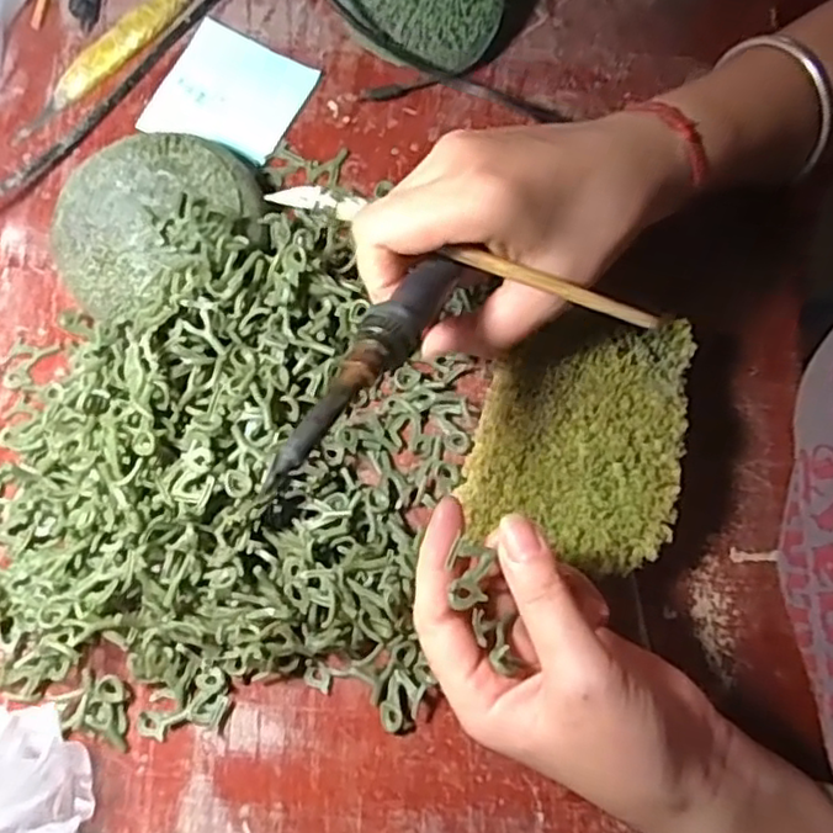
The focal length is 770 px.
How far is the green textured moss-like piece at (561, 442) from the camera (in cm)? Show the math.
Edges: (576, 309), (576, 567)
True size parallel to the image plane ~ 11.7 cm
Apparent size = 567 - 309 = 258 px
Depth = focal length * true size / apparent size = 770 * 11.7 / 258 = 34.9 cm
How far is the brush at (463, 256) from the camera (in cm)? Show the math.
Edges: (280, 190), (661, 320)
True size parallel to the image plane ~ 15.5 cm
Apparent size = sqrt((661 - 280)**2 + (320 - 190)**2) = 403 px
Depth = focal length * true size / apparent size = 770 * 15.5 / 403 = 29.6 cm
